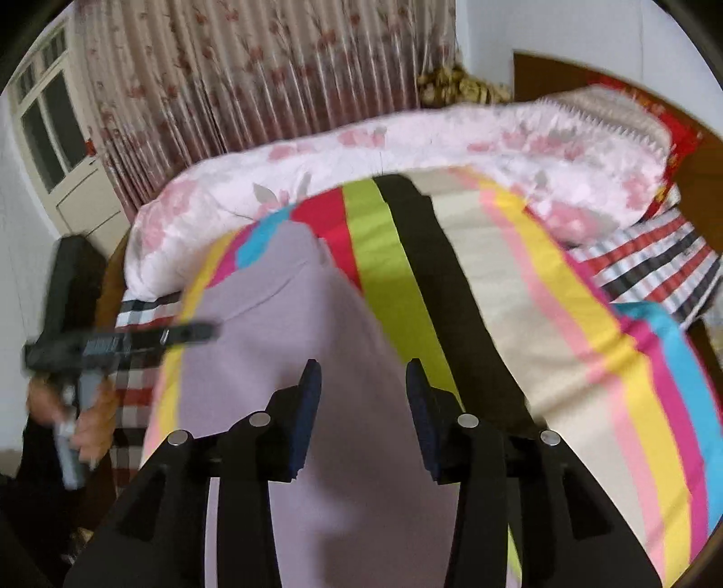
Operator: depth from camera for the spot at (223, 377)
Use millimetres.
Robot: 182 millimetres.
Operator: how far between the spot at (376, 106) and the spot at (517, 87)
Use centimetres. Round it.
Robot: 93 centimetres.
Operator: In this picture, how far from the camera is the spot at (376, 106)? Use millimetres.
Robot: 1451 millimetres.
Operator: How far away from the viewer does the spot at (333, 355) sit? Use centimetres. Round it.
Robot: 17 centimetres.
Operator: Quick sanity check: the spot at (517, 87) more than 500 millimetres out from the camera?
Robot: Yes.
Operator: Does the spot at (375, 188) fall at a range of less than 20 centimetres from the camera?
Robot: No.
